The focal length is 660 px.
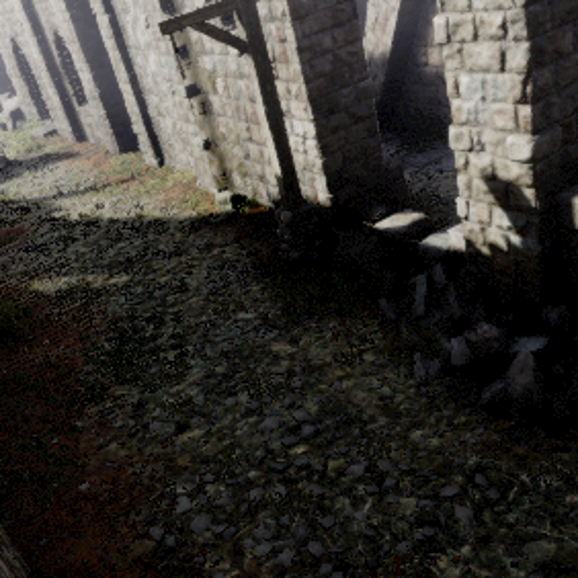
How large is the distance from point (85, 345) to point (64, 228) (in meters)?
6.95

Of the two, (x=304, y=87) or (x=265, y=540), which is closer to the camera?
(x=265, y=540)

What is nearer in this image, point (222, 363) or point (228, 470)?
point (228, 470)

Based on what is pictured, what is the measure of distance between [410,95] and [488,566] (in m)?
13.6

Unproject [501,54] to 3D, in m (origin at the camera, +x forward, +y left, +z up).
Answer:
(7.34, -2.27, 2.55)

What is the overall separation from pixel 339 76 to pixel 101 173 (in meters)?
12.7

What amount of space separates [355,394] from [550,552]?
122 inches

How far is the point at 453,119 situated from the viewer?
27.5 ft

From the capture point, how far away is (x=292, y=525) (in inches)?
266

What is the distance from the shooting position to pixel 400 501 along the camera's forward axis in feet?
22.2

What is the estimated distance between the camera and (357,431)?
25.6 feet

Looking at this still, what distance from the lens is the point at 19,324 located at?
11.7 m

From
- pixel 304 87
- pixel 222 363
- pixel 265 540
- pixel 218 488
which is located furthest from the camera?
pixel 304 87

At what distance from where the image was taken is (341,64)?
11.3m

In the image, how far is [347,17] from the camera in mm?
11061

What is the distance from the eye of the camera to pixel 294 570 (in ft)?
20.5

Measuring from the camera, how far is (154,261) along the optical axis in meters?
13.9

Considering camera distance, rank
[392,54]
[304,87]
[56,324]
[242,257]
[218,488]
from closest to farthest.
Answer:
[218,488] → [304,87] → [56,324] → [242,257] → [392,54]

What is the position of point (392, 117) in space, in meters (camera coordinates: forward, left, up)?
(18.26, -2.76, 4.68)

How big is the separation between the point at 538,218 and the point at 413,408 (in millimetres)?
2695

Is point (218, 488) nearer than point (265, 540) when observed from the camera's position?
No

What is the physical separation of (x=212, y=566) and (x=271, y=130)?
22.3ft

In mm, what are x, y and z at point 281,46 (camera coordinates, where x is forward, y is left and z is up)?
(11104, 162, 4081)
